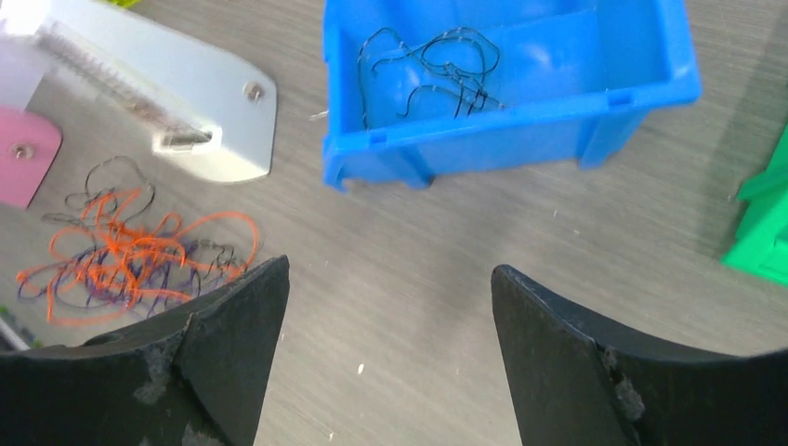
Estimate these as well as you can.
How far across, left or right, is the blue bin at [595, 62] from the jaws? right: 6.4 inches
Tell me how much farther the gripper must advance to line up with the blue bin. about 8.9 inches
